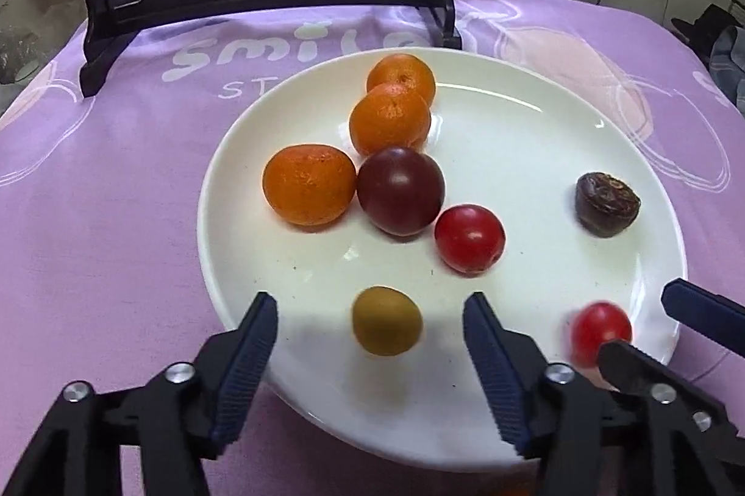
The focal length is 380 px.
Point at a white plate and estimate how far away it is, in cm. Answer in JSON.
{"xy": [456, 412], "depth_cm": 12.9}
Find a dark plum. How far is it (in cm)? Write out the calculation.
Location: (400, 191)
Edge pixels: (356, 192), (445, 192)
Apparent size = 445 - 356 = 89 px
Actual size ≈ 4.0 cm
Distance from the camera = focal length · actual size / apparent size = 380 · 4.0 / 89 = 17.1 cm
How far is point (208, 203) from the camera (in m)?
0.157
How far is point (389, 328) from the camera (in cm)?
13.6
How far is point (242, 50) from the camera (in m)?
0.293
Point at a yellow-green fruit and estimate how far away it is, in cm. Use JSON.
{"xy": [387, 320], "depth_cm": 13.6}
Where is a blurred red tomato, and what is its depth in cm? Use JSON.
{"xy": [600, 331], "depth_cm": 12.7}
